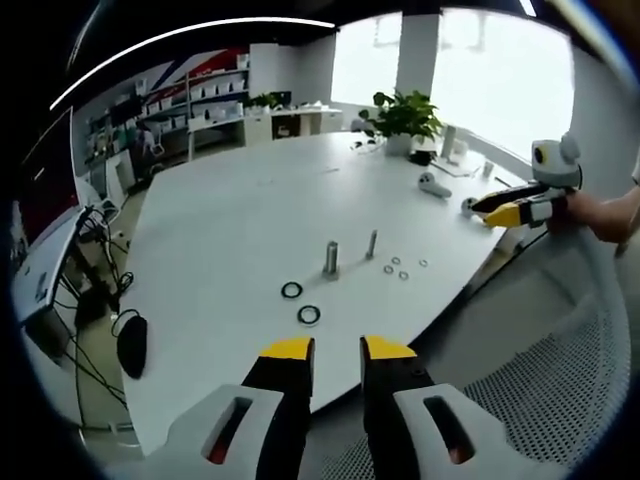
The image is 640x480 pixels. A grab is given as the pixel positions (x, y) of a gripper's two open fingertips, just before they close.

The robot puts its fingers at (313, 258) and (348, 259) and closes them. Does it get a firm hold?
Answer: Yes

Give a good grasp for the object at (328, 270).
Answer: [[320, 258], [342, 259]]

